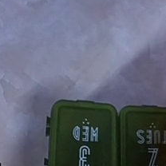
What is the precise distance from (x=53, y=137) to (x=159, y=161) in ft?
0.151

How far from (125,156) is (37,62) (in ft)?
0.229

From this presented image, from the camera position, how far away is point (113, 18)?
17.0 cm

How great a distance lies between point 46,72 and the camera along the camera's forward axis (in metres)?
0.152

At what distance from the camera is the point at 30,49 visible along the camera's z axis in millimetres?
155

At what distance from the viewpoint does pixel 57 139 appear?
115 millimetres

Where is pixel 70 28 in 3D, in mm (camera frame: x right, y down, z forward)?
(-7, -32, 163)

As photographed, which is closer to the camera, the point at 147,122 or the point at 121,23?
the point at 147,122

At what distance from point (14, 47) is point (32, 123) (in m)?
0.043

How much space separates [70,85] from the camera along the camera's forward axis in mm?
152

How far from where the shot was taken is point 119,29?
16.8cm

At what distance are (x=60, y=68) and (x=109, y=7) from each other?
0.171 feet

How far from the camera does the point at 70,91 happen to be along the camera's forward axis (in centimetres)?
15.0

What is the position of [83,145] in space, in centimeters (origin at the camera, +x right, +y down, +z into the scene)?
(0.0, 2.6, 11.5)

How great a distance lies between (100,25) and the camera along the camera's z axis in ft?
0.548

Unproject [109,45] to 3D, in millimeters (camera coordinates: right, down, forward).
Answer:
(16, -22, 163)

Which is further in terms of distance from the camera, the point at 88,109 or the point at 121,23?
the point at 121,23

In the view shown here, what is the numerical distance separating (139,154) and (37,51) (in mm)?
78

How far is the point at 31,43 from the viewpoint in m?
0.156

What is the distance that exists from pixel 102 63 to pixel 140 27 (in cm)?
3.6
